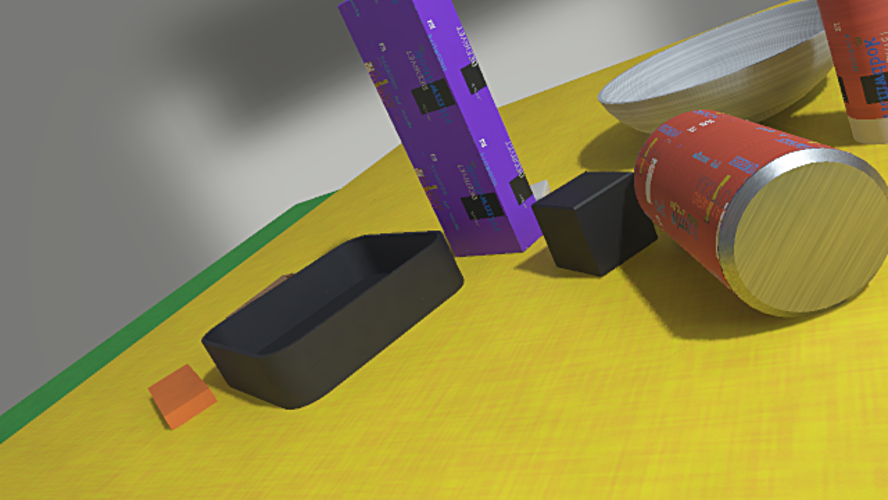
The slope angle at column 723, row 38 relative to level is 68°.
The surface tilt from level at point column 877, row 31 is 90°.
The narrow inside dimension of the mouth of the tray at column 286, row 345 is 5 inches.
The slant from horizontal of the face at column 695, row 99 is 68°.
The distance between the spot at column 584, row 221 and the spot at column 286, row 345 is 9 inches.
